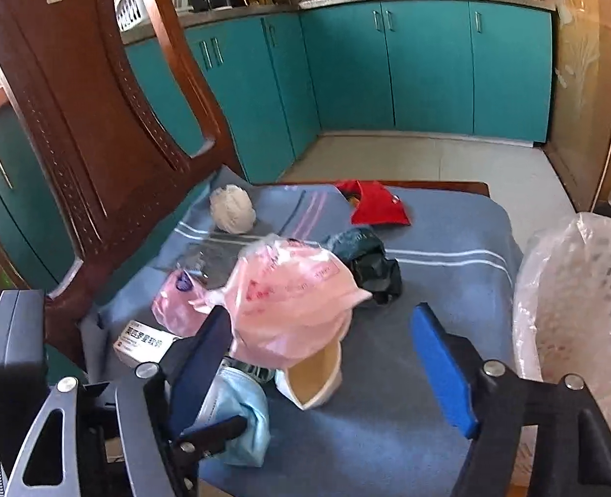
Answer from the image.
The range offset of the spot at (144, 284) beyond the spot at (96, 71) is 0.106 m.
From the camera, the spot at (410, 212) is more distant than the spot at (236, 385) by 0.153 m.
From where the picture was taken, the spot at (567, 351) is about 0.272 m away.
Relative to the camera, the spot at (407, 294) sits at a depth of 0.265 m.
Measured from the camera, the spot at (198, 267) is 0.285 m away.
